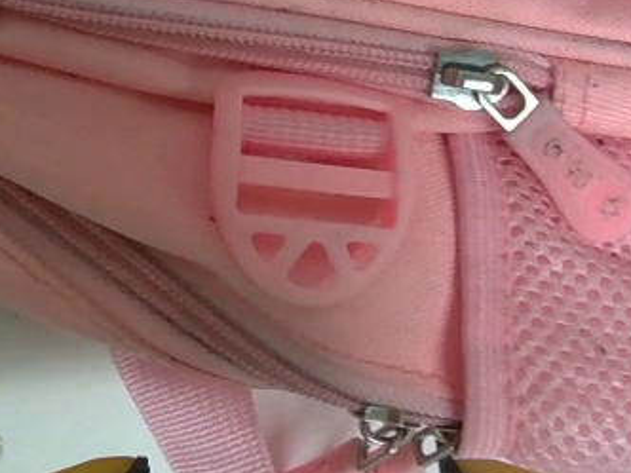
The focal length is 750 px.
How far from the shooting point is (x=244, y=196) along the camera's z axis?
12.2 cm

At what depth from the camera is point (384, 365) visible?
12.9 cm

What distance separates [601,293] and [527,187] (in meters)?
0.02

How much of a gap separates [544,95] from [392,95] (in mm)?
28

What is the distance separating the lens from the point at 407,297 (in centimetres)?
12.9

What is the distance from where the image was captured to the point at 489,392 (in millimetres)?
130

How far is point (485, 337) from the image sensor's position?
133 millimetres

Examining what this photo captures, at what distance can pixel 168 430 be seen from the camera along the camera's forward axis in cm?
15.0

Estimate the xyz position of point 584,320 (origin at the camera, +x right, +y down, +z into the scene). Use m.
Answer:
(0.048, 0.015, 0.136)

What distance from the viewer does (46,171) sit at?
0.396ft

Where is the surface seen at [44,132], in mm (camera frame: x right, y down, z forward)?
(-44, -17, 121)

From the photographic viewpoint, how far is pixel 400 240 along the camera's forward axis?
0.417 ft

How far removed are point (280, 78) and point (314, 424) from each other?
77mm

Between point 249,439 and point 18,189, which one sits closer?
point 18,189

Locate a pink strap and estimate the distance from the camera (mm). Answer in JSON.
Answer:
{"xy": [223, 466], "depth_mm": 148}

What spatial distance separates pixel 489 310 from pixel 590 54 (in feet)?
0.16
